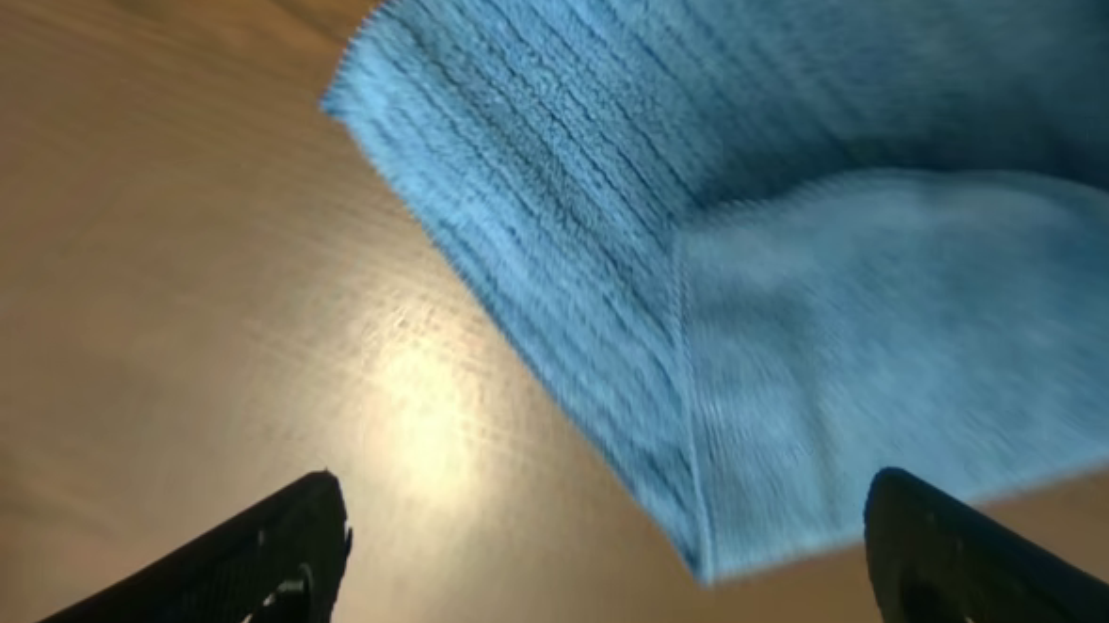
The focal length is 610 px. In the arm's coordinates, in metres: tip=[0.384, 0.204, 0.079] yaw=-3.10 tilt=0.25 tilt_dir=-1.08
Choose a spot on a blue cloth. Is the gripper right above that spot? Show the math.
Blue cloth: pixel (584, 98)
Where the gripper would land: (630, 358)
Gap right in the image ≈ -0.013 m
Gap up in the image ≈ 0.072 m
Image right, in the arm's axes = (cos(yaw), sin(yaw)) = (cos(-3.10), sin(-3.10)) = (-0.999, -0.042)
Image up, in the arm's axes = (-sin(yaw), cos(yaw)) = (0.042, -0.999)
Move = gap right · image right + gap up · image up = -0.013 · (-0.999, -0.042) + 0.072 · (0.042, -0.999) = (0.016, -0.071) m
Target = tip + move = (0.384, 0.204) + (0.016, -0.071) = (0.400, 0.133) m
Length of the move = √(0.016² + (-0.071)²) = 0.073 m
Lined up (within 0.02 m)? 0.073 ≥ 0.02, so no
